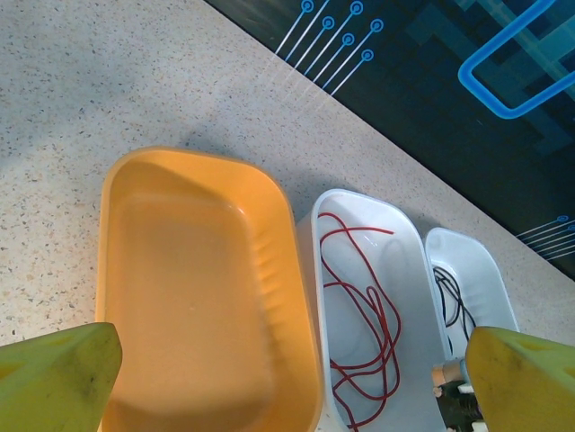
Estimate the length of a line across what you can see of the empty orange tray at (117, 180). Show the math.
True size ≈ 16.1 cm
Opposite edges: (96, 289), (304, 289)
Size in pixels = 304 - 96 = 208 px
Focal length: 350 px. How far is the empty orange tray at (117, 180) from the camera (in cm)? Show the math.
Depth = focal length × true size / size in pixels = 350 × 16.1 / 208 = 27.1 cm
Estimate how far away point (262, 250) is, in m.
0.357
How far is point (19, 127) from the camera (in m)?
0.297
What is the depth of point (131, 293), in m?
0.288
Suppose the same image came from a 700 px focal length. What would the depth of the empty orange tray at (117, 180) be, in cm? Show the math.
Depth = focal length × true size / size in pixels = 700 × 16.1 / 208 = 54.2 cm
